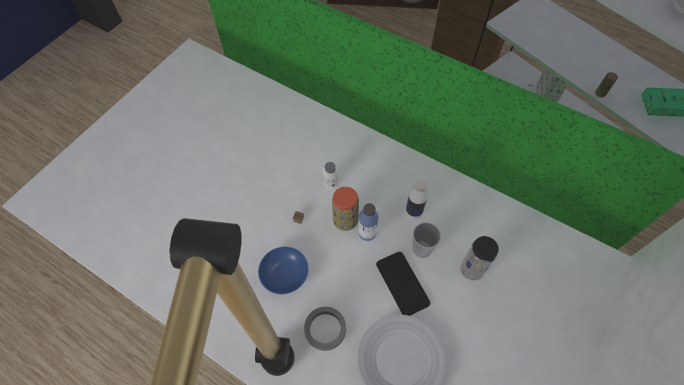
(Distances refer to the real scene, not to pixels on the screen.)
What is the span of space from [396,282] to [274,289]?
0.311m

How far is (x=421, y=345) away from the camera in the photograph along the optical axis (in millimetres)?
1139

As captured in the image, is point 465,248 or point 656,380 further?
point 465,248

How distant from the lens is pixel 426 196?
1223 mm

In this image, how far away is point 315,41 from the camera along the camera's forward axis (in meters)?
1.530

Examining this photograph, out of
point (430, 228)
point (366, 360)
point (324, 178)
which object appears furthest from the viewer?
point (324, 178)

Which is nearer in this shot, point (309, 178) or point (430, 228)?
point (430, 228)

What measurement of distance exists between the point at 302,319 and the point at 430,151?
0.762 meters

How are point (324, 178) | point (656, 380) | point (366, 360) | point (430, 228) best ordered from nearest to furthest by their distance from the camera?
point (656, 380) → point (366, 360) → point (430, 228) → point (324, 178)

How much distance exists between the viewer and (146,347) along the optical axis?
1817mm

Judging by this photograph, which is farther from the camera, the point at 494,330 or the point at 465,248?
the point at 465,248

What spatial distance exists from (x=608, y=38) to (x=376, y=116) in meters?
0.895

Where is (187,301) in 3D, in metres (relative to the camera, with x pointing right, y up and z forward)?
(-0.167, -0.118, 0.514)

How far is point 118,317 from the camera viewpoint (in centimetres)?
187.6

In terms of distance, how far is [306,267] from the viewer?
1216 millimetres

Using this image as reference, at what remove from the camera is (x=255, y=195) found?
135.6 centimetres

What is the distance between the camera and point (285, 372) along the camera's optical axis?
1105 millimetres

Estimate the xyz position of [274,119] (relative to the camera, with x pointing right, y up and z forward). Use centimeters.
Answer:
(-21.2, 22.9, 149.1)

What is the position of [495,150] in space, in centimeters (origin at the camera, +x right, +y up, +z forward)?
(46.8, 12.9, 144.6)

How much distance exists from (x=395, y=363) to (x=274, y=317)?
0.316m

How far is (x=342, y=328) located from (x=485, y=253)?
0.382 metres

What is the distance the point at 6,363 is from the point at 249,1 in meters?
1.613

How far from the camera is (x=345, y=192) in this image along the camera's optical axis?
3.952 ft
